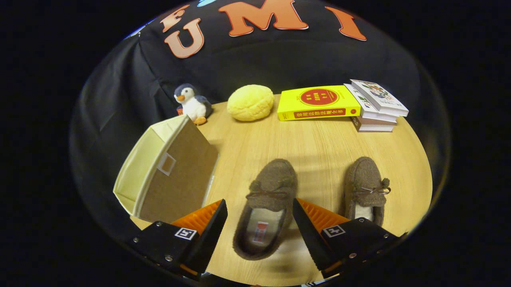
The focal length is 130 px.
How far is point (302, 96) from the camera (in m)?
0.418
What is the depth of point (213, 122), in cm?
51.5
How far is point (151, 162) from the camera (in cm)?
29.5
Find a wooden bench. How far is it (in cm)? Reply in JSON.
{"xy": [315, 147], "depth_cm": 31.4}
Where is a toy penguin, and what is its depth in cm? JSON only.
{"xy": [192, 104], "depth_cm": 47.7}
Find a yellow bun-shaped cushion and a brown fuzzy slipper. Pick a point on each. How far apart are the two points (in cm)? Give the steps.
Yellow bun-shaped cushion: pixel (250, 102), depth ≈ 37.9 cm
Brown fuzzy slipper: pixel (266, 209), depth ≈ 17.6 cm
Offset in the image plane ≈ 26.9 cm
Depth offset = 37.9 - 17.6 = 20.3 cm
Straight-line distance = √(offset in the image plane² + depth offset²) = √(26.9² + 20.3²) = 33.7 cm
